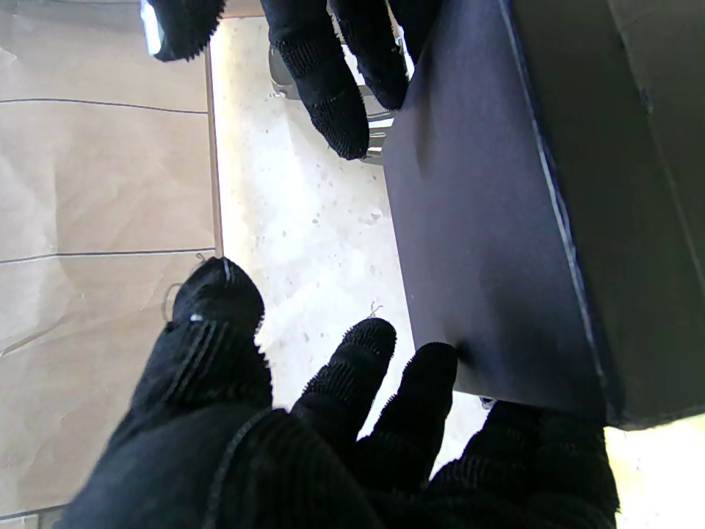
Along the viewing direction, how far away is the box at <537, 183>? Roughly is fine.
0.10 meters

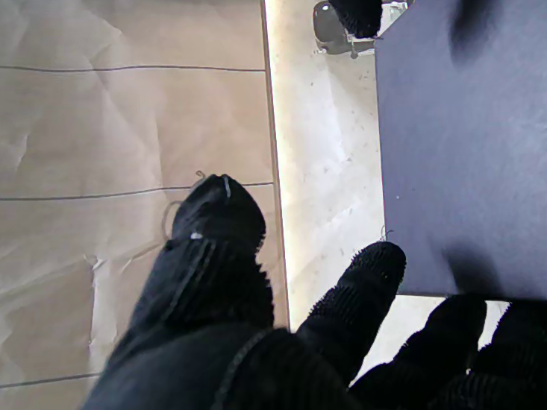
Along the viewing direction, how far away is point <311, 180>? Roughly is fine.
0.63 meters

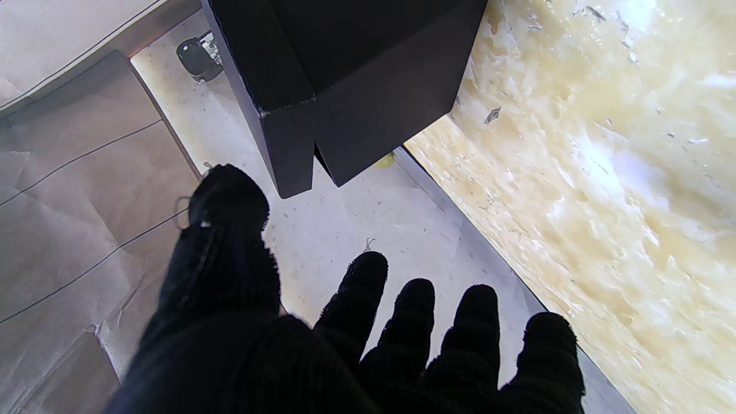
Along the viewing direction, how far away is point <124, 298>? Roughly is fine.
0.48 meters

